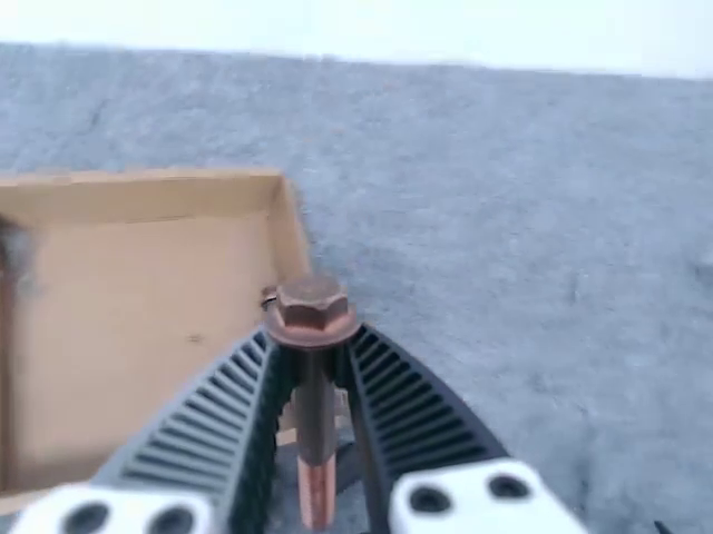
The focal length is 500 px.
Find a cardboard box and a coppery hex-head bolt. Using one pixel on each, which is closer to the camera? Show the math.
Cardboard box: at (137, 273), depth ≈ 26.7 cm
Coppery hex-head bolt: at (310, 316), depth ≈ 10.6 cm
Comparison: 10.6 < 26.7
Answer: coppery hex-head bolt
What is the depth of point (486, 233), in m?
0.350
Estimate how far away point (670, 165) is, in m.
0.436
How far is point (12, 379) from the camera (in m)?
0.230
